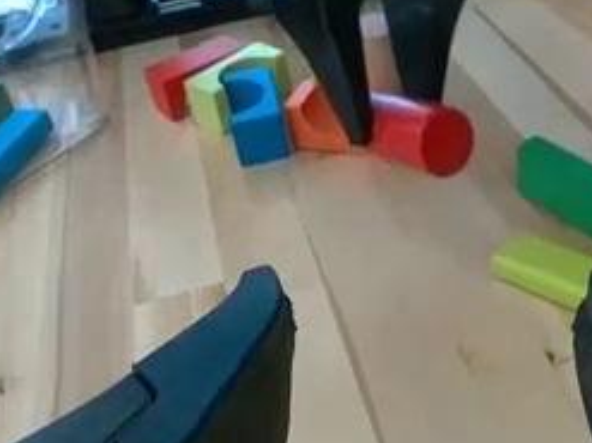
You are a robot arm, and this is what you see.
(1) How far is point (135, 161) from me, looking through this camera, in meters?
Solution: 0.473
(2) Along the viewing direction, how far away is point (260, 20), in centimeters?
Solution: 60.4
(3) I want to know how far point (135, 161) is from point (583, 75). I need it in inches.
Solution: 11.0
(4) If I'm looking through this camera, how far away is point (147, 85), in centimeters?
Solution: 55.0
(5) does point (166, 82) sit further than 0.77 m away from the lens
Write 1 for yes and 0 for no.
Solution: 0
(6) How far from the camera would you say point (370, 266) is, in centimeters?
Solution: 36.8
